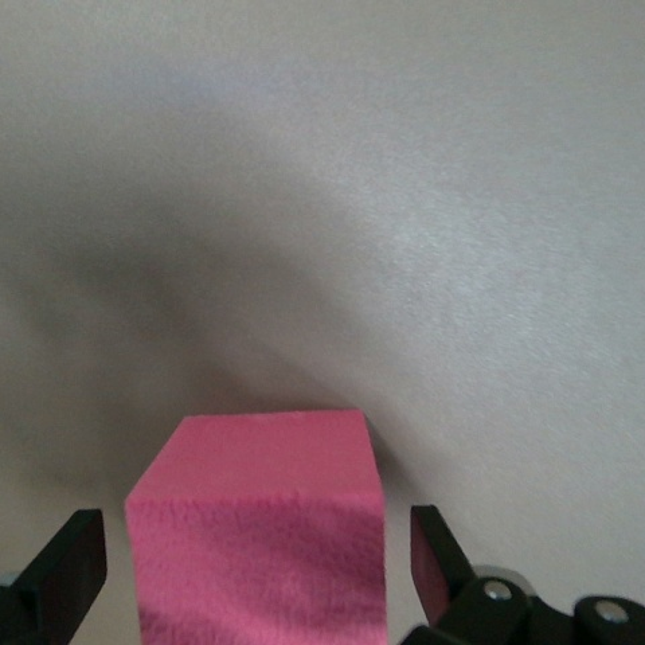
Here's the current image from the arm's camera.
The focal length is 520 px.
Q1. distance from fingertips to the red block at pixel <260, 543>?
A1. 51 mm.

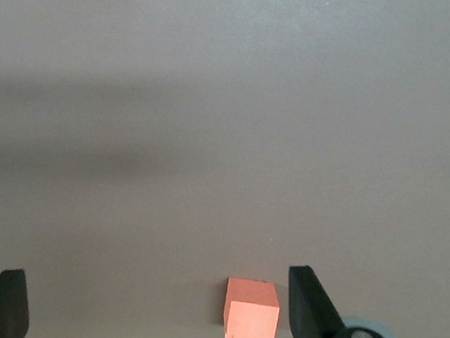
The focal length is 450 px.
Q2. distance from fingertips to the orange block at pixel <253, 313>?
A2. 446 mm.

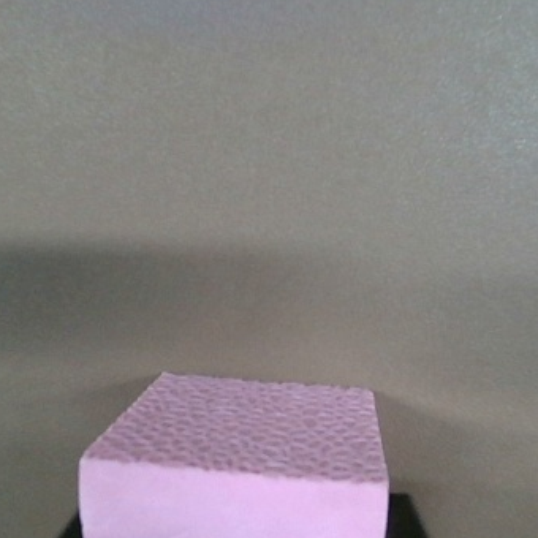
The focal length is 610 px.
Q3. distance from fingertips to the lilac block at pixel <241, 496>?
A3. 56 mm.

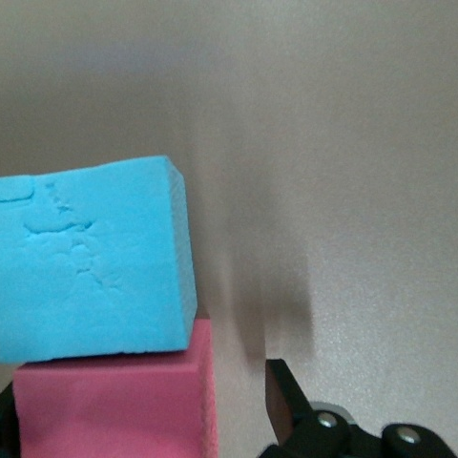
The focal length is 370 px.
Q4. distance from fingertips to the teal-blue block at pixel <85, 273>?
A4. 72 mm.

